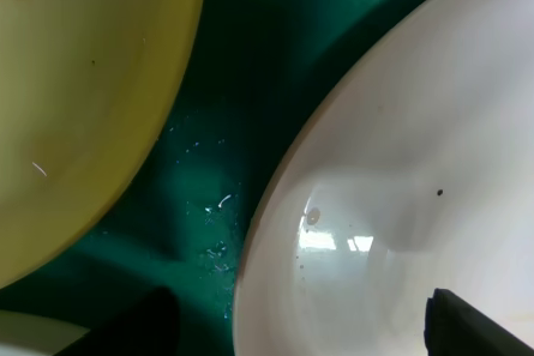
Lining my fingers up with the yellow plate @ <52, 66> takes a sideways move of 52 millimeters to the left.
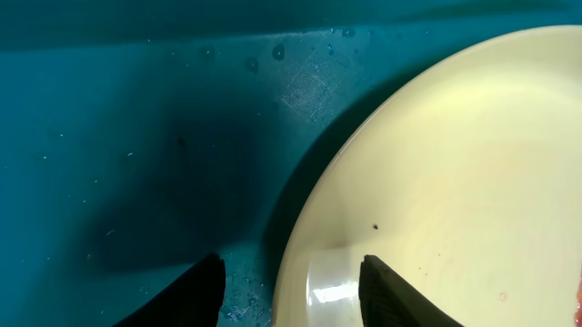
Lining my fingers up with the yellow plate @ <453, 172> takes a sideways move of 61 millimeters to the right.
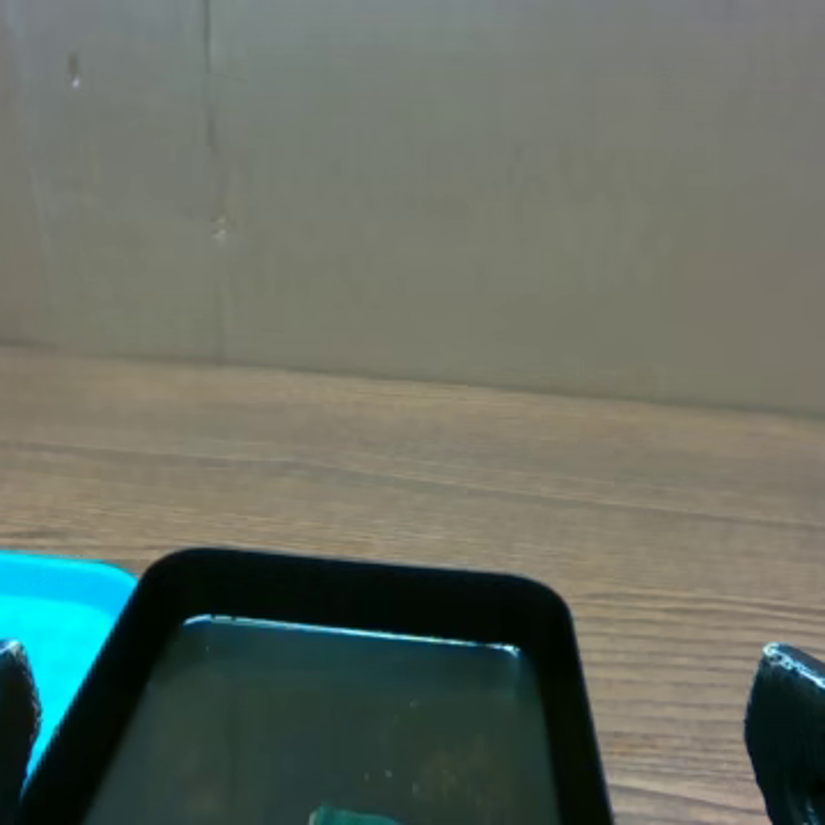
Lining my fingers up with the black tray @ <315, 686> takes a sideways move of 33 millimeters to the left.
